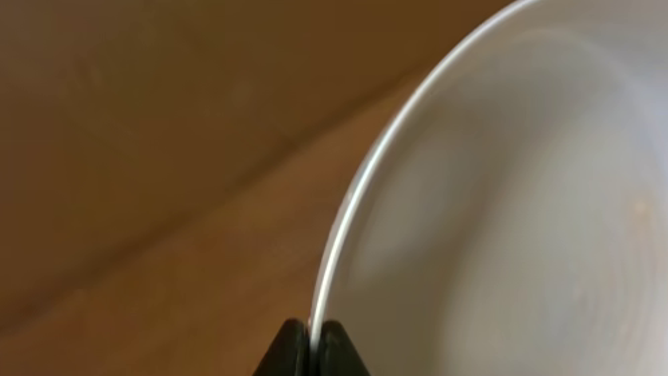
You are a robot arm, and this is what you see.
(1) How far off is the spot at pixel (27, 114) from whoever took this picture, in cm? Return JSON.
Solution: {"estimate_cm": 44}
(2) In the actual world, the spot at pixel (202, 315) is how far from the spot at pixel (229, 301), in cm? Return JSON.
Solution: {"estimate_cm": 4}
(3) is the spot at pixel (229, 301) nearer to camera compared to the spot at pixel (149, 288)
Return JSON.
Solution: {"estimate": true}
(4) Which one is closer to the lens, the spot at pixel (202, 315) or the spot at pixel (106, 6), in this image? Return JSON.
Solution: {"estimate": "spot at pixel (106, 6)"}
(5) How far away does the spot at pixel (260, 56) sit from the point where this was shot, in cm? Return JSON.
Solution: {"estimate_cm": 46}
